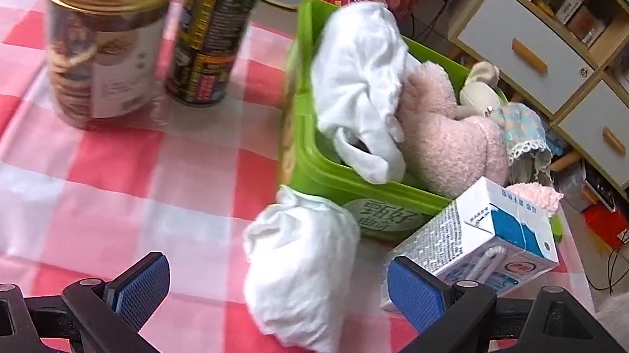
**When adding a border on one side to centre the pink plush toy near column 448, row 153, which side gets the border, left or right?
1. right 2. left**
1. right

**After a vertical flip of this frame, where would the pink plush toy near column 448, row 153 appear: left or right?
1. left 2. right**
2. right

